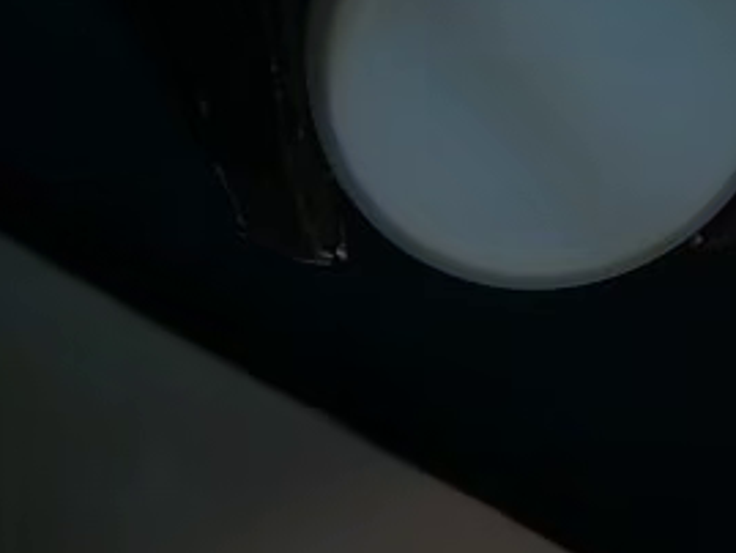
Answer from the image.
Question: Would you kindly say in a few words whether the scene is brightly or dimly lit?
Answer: Very dimly lit.

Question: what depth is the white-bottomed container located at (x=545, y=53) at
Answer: 7.1 centimetres.

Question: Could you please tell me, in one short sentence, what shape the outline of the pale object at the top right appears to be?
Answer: It appears to be round, like a circle cut off by the edge of the photo.

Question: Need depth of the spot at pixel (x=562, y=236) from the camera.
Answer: 7.8 centimetres.

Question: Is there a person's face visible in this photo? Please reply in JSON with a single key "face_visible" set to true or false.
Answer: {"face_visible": false}

